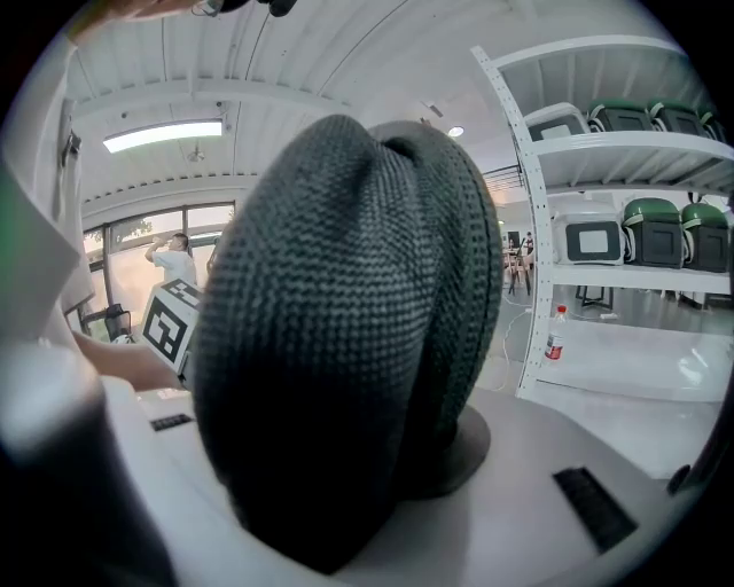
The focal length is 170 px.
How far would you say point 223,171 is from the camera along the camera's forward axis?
1958 millimetres

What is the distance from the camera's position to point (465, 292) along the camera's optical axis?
3.09 inches

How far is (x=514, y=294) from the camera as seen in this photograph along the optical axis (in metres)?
2.435

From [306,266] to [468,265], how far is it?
74 millimetres

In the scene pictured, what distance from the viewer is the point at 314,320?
0.203 feet

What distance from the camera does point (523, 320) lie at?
5.055ft

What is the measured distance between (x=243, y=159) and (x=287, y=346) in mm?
3315

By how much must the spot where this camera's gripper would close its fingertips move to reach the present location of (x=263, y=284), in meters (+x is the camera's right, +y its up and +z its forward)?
(-0.031, 0.054, -0.049)

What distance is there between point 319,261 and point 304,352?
3.5 cm

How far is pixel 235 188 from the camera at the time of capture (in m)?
2.320

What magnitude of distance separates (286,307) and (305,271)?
1.5 centimetres

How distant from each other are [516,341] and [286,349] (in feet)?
6.115

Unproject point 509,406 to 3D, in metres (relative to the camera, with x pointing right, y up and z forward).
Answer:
(1.014, -0.848, 0.874)

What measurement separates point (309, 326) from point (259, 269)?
0.091 feet

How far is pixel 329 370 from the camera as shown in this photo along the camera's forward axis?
63 mm

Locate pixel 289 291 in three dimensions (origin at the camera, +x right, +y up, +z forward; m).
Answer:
(-0.028, -0.001, 0.059)

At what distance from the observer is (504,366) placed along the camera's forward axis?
105.2cm

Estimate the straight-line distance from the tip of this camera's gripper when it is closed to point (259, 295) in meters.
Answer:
0.078

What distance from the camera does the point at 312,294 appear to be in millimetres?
62

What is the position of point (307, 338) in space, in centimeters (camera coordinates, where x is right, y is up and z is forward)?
(-2.2, -1.9, 6.1)
